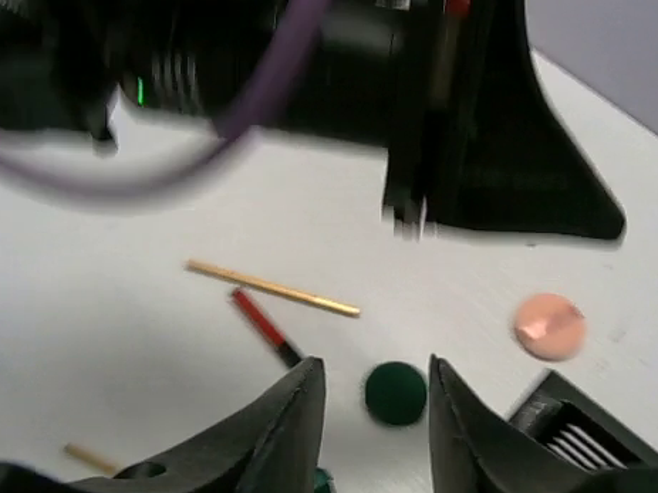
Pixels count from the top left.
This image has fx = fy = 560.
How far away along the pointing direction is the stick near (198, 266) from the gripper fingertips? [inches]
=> 10 in
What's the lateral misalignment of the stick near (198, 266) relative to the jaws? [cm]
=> 17 cm to the left
